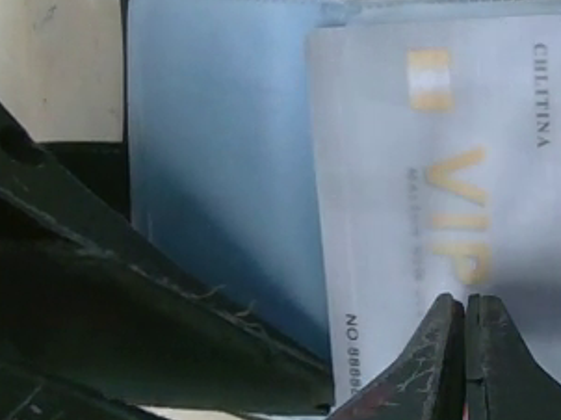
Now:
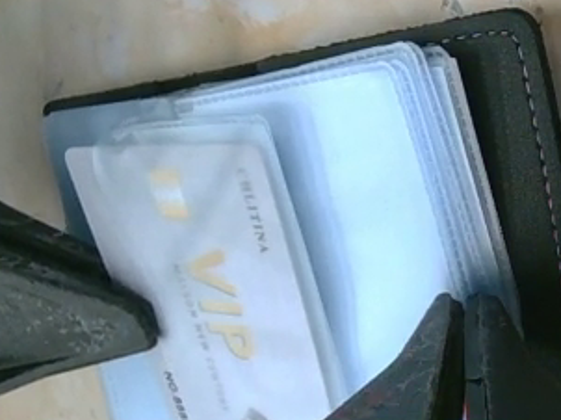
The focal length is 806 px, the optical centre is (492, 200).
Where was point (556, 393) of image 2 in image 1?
on the gripper
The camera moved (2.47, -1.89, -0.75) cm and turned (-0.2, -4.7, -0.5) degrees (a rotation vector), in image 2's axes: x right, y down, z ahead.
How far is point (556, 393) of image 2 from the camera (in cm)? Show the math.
Match in image 1: it moves with the camera, so can't triangulate
Estimated depth ≈ 9.7 cm
